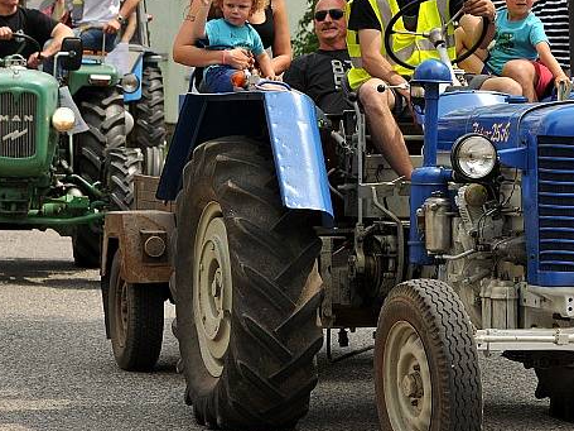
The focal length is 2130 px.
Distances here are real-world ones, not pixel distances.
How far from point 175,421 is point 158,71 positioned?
39.3 ft

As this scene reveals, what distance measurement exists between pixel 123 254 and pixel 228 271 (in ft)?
5.07

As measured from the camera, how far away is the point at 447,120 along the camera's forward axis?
27.6 feet

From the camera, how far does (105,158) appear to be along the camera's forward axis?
1509 cm

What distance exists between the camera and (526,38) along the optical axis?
9.09m

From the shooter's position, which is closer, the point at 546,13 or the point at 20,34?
the point at 546,13

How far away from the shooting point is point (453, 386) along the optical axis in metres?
7.11

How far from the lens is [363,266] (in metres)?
8.84

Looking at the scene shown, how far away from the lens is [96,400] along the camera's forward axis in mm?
9576

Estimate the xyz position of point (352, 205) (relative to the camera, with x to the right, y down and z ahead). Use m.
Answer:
(0.28, -0.04, 9.01)

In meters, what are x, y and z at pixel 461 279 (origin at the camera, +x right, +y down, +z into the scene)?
(0.65, 0.24, 7.99)

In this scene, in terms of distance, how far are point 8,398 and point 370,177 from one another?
198 centimetres

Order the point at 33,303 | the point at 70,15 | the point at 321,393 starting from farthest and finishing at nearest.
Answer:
the point at 70,15 > the point at 33,303 > the point at 321,393

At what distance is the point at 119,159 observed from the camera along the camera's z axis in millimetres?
14923

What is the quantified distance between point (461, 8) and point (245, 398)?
1.85 m

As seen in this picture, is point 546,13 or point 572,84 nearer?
point 572,84

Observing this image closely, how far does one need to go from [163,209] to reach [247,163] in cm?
219

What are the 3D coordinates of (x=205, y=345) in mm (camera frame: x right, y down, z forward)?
(-353, 560, 9198)

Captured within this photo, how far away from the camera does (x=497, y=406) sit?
948 cm

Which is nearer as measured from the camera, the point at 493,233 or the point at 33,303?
the point at 493,233

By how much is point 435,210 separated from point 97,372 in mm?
2972

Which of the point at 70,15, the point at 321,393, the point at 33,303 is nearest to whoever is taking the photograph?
the point at 321,393

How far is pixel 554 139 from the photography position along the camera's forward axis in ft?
24.7
